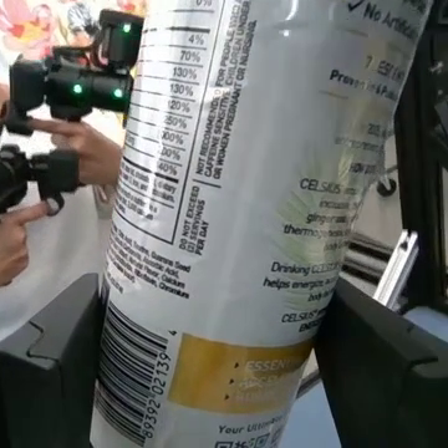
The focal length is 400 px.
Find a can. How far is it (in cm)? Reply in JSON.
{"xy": [266, 88], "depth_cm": 7.0}
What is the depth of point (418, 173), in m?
0.44
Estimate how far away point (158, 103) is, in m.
0.08
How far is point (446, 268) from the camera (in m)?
0.47
